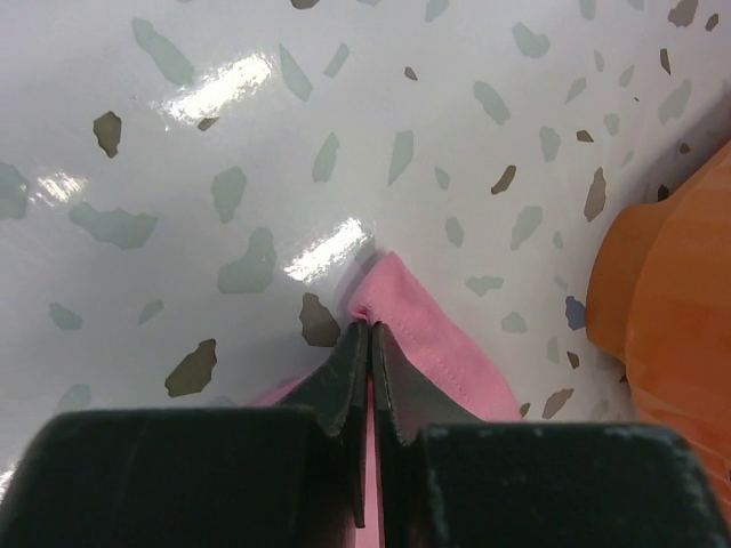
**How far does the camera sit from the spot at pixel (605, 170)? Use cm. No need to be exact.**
19

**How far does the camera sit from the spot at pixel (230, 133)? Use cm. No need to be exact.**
12

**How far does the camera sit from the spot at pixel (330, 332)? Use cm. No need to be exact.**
15

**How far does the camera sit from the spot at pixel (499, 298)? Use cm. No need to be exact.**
18

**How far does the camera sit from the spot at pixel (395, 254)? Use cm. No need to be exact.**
15

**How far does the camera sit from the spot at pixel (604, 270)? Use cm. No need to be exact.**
20

